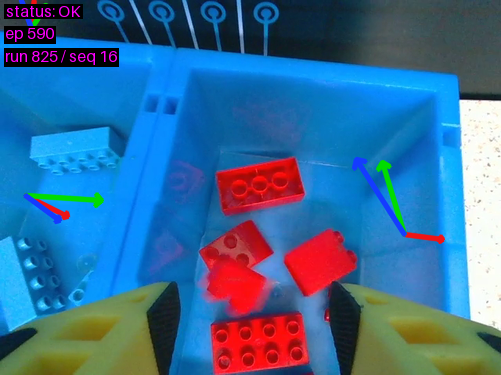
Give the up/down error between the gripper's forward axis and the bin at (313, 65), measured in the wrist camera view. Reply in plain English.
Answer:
Moving 5.7 centimetres up aligns it.
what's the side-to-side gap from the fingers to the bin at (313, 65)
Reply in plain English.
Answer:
It's 3.0 centimetres to the right.
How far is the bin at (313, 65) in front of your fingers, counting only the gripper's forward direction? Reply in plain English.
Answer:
The bin at (313, 65) is 10.7 centimetres ahead.
